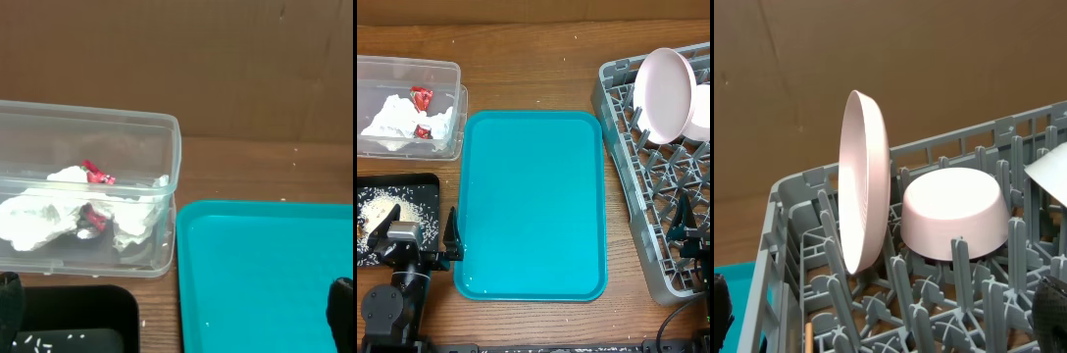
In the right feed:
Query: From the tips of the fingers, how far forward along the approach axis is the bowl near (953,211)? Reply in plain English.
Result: Around 18.4 cm to go.
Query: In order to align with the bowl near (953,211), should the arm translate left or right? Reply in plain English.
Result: right
